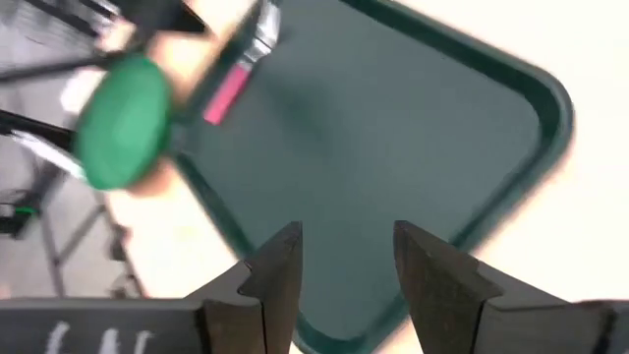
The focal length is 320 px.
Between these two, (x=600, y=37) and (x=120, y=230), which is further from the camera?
(x=120, y=230)

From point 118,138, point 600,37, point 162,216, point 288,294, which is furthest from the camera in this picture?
point 118,138

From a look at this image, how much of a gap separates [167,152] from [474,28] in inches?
18.61

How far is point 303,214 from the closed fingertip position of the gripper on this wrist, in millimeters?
274

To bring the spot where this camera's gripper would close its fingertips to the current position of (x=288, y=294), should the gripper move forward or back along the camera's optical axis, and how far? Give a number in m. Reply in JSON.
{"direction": "back", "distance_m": 0.030}

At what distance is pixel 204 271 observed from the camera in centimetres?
43.6

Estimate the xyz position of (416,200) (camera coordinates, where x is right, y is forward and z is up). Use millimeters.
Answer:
(100, 322, -22)

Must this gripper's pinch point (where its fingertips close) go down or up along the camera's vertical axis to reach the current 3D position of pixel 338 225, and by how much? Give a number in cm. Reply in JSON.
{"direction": "down", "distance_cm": 3.4}

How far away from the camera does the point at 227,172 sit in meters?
0.457

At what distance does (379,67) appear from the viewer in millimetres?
376

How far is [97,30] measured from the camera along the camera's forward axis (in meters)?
2.379

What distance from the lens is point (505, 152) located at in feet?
0.960

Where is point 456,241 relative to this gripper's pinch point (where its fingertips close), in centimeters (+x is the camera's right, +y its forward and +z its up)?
(11.9, 18.6, -4.0)

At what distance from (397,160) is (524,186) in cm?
11.7

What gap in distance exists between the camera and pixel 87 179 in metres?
0.568

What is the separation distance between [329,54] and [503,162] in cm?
24.7

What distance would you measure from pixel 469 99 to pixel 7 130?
2.467 feet

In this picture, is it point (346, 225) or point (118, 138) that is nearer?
point (346, 225)

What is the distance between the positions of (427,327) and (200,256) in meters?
0.420

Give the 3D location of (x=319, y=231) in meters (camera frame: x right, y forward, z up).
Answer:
(0.004, 0.366, -0.061)

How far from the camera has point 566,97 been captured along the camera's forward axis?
0.269 m

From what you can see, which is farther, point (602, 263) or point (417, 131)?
point (417, 131)

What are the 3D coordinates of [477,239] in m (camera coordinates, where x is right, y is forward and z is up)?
(0.143, 0.282, -0.054)

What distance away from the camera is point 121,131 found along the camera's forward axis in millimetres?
615

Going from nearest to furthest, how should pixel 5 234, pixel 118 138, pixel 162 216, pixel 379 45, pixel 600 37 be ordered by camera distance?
pixel 600 37
pixel 379 45
pixel 162 216
pixel 118 138
pixel 5 234

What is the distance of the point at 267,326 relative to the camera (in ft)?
0.204

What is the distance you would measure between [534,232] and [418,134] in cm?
13.8
